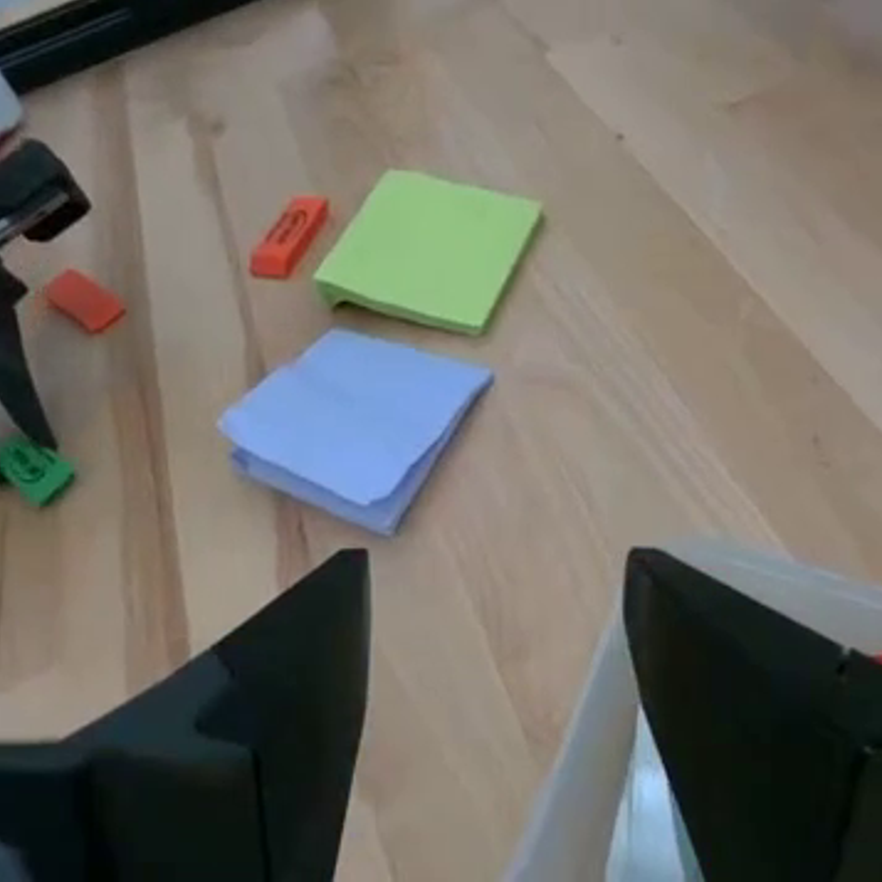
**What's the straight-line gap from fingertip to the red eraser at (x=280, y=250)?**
11.5 in

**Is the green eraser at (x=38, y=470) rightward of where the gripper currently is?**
nope

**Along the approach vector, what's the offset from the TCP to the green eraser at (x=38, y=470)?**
8.0 in

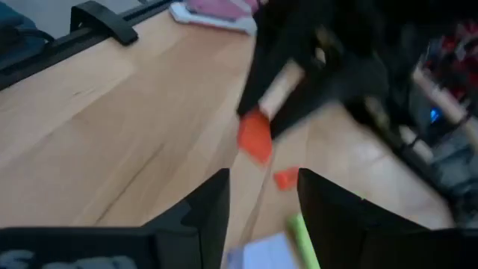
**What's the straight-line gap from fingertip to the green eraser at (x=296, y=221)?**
6.6 in

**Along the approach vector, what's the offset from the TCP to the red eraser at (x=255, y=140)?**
0.9 in

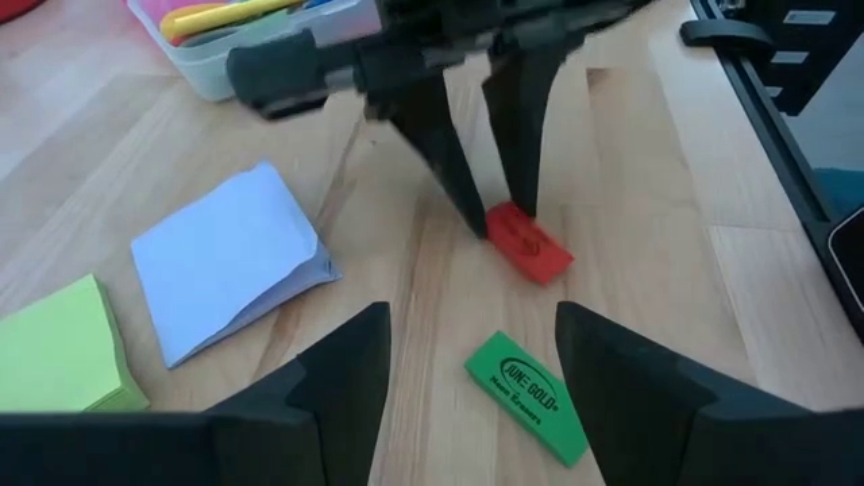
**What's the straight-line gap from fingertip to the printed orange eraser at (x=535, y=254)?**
3.5 in

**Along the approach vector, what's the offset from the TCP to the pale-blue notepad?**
3.1 in

